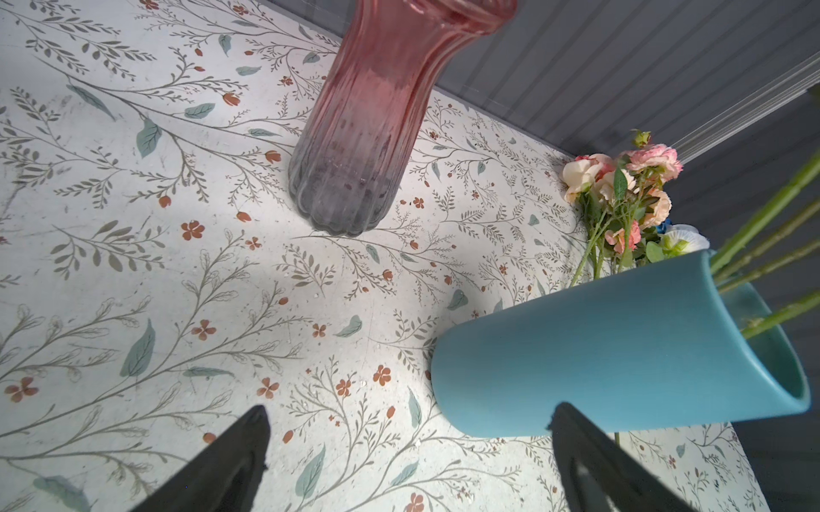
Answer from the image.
**Question:** In the photo, does the blue vase appear to the left of the hand? Reply YES or NO.
**Answer:** NO

**Question:** Would the blue vase remain out ahead of the end effector after it moves 20 mm forward? Reply YES or NO.
**Answer:** YES

